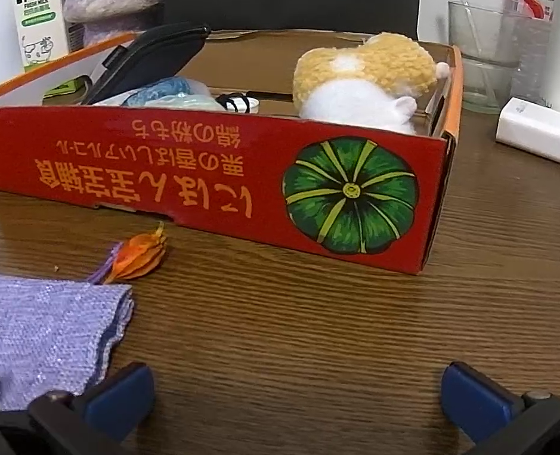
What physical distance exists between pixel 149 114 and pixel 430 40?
40.8cm

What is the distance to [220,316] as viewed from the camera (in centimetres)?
18.6

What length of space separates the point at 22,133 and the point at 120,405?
210mm

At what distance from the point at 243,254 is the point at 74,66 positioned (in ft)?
0.92

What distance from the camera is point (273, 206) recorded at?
208 mm

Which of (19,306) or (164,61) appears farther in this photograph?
(164,61)

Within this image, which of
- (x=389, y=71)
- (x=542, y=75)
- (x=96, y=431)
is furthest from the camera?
(x=542, y=75)

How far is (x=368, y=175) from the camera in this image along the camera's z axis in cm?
18.0

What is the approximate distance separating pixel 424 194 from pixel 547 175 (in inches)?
7.45

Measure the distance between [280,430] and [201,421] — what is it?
28mm

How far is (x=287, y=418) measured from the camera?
0.470ft

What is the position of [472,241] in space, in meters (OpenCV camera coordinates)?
(0.104, 0.006, 0.226)

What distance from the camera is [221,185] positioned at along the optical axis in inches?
8.32

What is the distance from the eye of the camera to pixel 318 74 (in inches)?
10.85

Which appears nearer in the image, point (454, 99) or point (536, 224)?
point (454, 99)

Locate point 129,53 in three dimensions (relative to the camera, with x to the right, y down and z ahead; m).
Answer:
(-0.111, -0.130, 0.298)

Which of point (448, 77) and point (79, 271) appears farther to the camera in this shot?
point (448, 77)

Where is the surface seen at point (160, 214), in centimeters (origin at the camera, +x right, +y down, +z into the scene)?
(-6.6, -0.8, 24.1)

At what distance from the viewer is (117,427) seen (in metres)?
0.10

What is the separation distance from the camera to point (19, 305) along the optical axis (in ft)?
0.58

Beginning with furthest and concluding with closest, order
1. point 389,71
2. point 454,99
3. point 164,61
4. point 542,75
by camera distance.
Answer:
point 542,75, point 164,61, point 389,71, point 454,99

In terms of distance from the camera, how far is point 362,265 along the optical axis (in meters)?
0.21

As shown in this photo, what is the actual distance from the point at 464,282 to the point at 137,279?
0.517 feet
